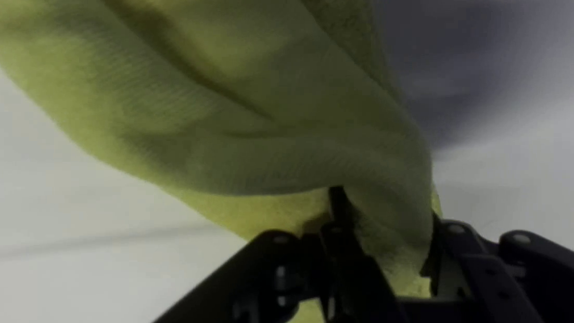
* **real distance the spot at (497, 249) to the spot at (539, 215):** 10 centimeters.
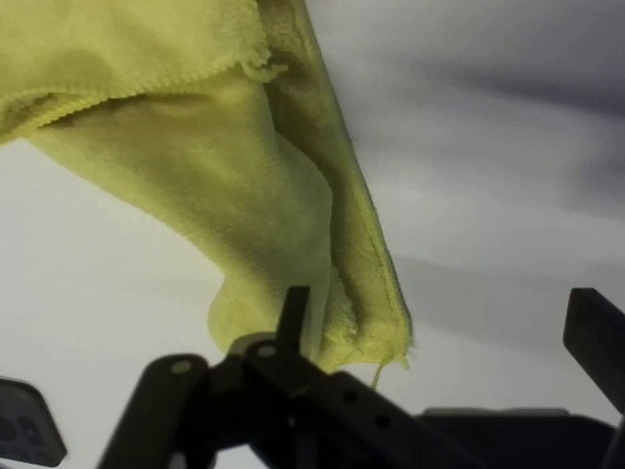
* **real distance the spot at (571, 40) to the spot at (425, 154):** 7 centimeters.
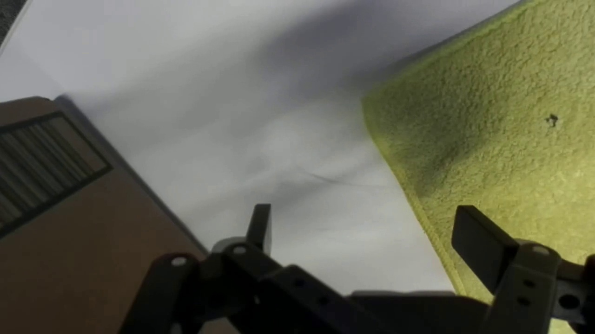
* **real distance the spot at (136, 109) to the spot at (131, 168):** 4 centimeters.
